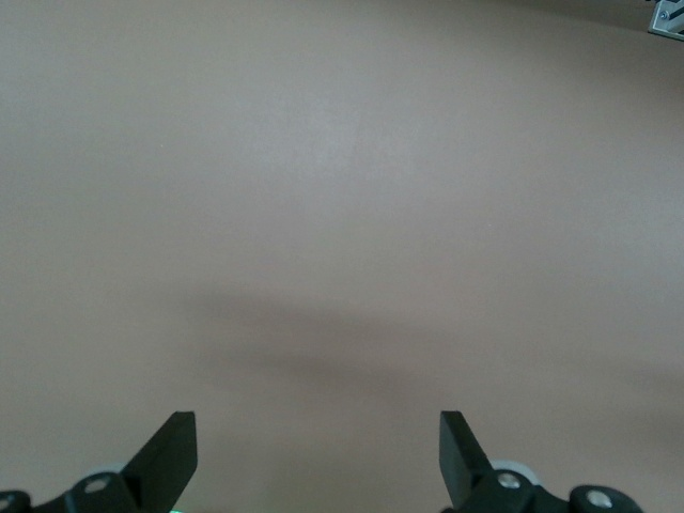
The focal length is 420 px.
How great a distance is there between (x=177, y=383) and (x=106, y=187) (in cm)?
30.9

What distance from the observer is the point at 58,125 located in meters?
0.581

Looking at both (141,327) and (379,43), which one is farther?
(141,327)

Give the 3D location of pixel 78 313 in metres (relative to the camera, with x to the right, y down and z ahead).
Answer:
(-0.398, 0.078, 0.613)

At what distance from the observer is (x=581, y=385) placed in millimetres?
657

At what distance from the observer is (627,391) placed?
26.02 inches

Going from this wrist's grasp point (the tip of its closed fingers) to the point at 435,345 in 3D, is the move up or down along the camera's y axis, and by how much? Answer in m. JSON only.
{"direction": "down", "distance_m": 0.069}

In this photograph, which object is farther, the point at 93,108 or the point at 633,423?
the point at 633,423

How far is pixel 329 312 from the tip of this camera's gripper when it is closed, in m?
0.466

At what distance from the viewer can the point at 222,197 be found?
60.5 cm

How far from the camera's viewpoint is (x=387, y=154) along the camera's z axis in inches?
23.75

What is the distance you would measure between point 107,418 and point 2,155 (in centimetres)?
41.3

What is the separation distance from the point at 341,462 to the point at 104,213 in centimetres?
52.4

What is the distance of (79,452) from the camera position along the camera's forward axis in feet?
2.093

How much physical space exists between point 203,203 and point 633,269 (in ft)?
2.170

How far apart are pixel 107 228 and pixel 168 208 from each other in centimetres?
9.4

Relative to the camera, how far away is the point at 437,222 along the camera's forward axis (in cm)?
61.8

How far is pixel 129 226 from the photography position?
603mm

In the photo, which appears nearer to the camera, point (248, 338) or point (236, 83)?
point (236, 83)

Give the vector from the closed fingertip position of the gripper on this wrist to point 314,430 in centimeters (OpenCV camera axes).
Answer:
(-3.8, 20.3, 48.5)

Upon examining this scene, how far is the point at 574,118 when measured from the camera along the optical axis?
1.980 ft

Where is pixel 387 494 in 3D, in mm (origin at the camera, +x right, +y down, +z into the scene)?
(68, 378, 666)

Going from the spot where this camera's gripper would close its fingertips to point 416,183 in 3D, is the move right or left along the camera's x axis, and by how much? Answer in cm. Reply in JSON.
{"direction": "right", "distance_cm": 11.5}

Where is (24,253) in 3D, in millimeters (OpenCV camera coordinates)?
(-470, -11, 600)

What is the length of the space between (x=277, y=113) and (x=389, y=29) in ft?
0.647
